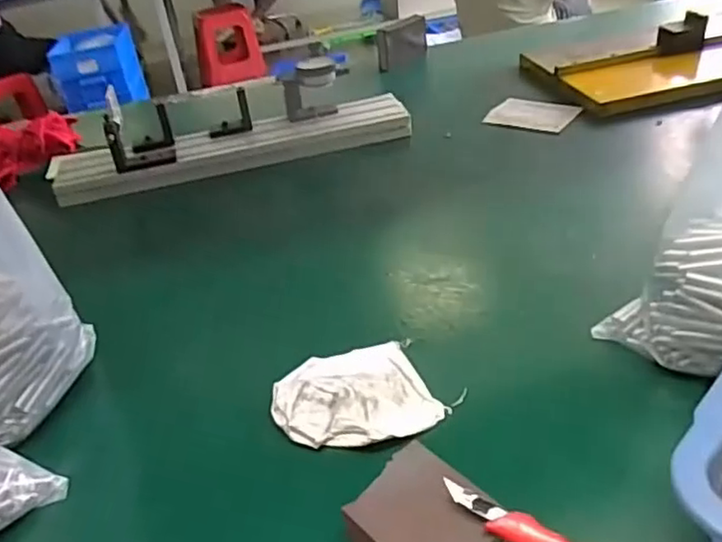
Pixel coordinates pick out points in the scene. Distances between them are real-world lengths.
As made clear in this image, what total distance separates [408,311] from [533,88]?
0.431m

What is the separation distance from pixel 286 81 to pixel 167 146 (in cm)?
19.5

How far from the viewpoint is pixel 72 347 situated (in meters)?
0.521

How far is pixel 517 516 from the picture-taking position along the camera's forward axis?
36.0 centimetres

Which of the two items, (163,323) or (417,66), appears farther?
(417,66)

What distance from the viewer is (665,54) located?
3.371 feet

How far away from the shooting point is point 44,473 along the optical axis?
45.6 centimetres

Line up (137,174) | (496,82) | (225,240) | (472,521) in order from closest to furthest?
(472,521) → (137,174) → (225,240) → (496,82)

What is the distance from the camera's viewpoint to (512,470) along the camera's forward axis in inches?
16.93

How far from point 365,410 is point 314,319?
566mm

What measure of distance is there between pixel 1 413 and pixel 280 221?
0.562 metres

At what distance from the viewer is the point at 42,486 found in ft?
1.461

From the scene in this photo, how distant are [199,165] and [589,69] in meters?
0.622

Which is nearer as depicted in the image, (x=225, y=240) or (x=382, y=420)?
(x=382, y=420)

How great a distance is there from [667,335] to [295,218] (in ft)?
2.059

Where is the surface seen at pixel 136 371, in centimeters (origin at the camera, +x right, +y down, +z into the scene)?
(-32.6, 14.5, 91.8)

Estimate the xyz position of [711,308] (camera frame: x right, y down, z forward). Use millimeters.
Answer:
(231, 25, 437)

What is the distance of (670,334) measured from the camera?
46.8 cm

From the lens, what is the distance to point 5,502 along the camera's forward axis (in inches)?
16.52

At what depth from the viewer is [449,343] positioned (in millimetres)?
1057

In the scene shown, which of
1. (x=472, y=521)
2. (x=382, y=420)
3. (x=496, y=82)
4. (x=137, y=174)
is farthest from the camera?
(x=496, y=82)

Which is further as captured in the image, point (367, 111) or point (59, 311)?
point (367, 111)

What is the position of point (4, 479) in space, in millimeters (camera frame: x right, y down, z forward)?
(-244, 143, 430)
